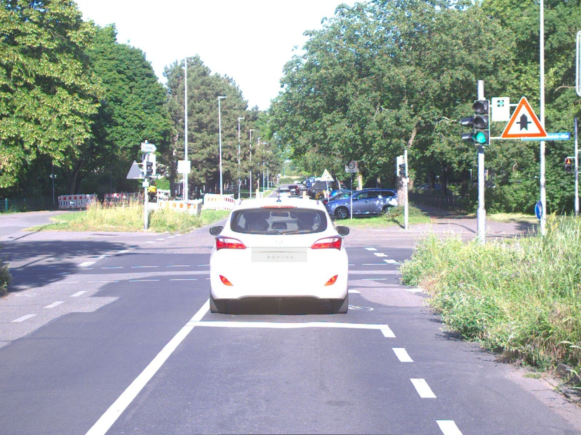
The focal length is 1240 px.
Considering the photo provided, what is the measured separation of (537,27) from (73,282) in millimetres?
43628

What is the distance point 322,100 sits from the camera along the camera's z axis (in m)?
57.2

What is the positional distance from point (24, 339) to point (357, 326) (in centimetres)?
387

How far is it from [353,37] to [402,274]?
35747mm

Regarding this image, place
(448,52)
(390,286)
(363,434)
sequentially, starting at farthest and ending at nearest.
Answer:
(448,52), (390,286), (363,434)

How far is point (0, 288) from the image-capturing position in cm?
2000

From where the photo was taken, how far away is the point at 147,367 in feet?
36.4

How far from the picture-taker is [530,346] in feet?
36.1

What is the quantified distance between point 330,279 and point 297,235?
67cm

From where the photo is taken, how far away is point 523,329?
38.5 feet

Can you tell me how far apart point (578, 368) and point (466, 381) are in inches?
37.2

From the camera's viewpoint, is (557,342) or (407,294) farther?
(407,294)

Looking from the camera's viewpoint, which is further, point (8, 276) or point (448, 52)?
point (448, 52)

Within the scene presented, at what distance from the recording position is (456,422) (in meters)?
8.77

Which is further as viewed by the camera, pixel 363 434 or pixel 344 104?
pixel 344 104

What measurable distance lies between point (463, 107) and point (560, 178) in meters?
6.18

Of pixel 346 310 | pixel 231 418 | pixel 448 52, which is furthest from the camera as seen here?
pixel 448 52

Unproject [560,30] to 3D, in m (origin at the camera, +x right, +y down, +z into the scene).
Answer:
(13.81, -9.48, 63.57)

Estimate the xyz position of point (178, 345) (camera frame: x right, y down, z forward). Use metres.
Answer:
(-1.14, 1.30, 12.68)

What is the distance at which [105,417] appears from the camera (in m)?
8.71

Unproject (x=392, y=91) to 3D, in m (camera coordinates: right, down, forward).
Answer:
(4.58, -5.62, 55.79)

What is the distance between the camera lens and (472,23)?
185 ft

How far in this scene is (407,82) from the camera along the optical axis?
54.8 meters
